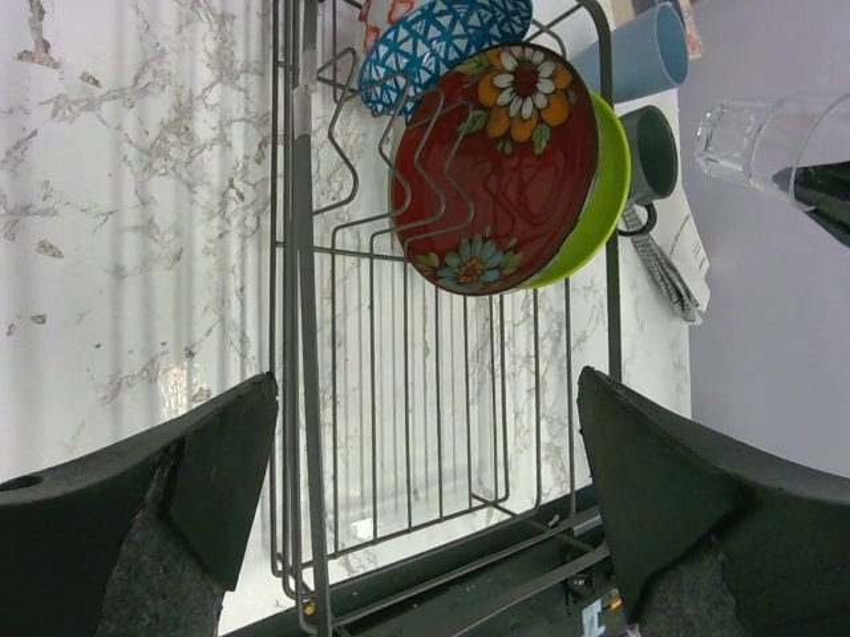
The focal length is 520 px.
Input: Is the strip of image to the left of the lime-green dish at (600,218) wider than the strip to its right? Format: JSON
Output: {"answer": "yes"}
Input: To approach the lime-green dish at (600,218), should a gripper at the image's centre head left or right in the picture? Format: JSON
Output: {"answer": "right"}
